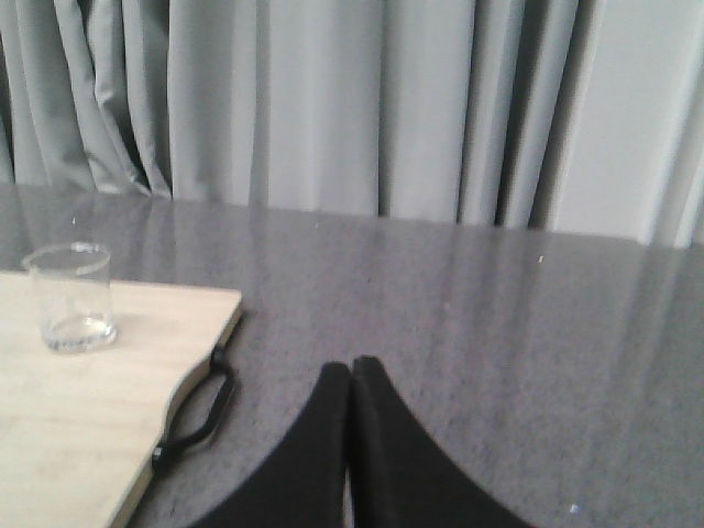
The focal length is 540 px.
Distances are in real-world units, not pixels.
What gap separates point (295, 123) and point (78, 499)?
0.578 metres

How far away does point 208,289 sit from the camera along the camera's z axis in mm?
454

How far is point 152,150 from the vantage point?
73.6 cm

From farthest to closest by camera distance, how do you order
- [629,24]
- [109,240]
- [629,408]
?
[629,24], [109,240], [629,408]

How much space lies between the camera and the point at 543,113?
70.0cm

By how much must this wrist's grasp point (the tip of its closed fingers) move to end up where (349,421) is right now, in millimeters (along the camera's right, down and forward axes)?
(-2, -3, -25)

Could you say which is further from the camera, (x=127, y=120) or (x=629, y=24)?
(x=127, y=120)

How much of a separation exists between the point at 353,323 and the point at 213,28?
0.460m

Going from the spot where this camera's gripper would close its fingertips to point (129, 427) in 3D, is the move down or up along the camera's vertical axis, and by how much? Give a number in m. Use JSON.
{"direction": "down", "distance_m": 0.062}

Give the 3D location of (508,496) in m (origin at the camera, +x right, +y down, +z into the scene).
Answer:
(0.081, 0.130, 0.289)

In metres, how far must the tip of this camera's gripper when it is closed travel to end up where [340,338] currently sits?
0.315

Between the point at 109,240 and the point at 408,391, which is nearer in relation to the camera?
the point at 408,391

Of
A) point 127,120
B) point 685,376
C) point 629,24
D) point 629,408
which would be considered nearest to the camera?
point 629,408

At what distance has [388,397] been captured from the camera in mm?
96

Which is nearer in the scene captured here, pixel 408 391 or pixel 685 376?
pixel 408 391

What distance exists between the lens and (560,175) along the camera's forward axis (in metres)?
0.725

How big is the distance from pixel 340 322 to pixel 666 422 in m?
0.244

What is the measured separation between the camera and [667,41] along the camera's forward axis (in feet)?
2.148

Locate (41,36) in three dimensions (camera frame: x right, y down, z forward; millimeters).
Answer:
(-402, -276, 694)

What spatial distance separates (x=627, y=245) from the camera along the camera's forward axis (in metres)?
0.704

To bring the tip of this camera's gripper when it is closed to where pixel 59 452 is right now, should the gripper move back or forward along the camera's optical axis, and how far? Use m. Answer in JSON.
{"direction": "forward", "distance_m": 0.153}

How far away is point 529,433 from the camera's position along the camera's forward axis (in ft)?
1.111

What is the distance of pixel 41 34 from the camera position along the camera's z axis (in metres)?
0.693

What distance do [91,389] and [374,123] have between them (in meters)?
0.507

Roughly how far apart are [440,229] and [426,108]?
0.525ft

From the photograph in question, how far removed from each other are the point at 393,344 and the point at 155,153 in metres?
0.483

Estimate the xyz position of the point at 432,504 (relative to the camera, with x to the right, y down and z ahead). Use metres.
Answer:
(0.009, 0.031, 0.066)
